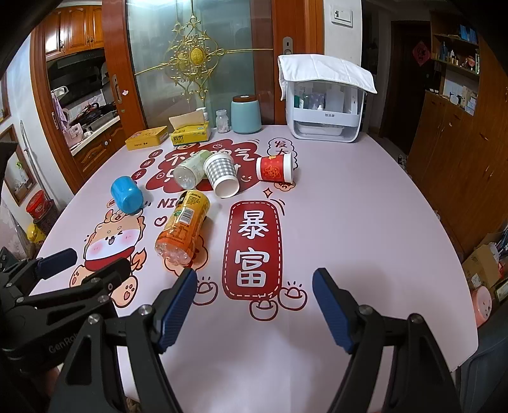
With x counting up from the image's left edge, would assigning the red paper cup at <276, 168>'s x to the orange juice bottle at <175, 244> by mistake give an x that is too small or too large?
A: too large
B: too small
A

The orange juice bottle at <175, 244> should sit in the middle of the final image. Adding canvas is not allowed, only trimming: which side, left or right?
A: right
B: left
A

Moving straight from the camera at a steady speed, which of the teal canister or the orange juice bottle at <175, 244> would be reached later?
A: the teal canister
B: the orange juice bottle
A

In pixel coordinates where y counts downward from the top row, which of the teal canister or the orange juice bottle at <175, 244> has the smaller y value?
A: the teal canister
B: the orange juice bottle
A

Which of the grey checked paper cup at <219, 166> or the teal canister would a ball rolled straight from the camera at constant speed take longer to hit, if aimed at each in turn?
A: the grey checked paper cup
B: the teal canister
B

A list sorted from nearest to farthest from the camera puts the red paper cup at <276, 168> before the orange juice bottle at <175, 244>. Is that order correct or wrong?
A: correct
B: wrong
B

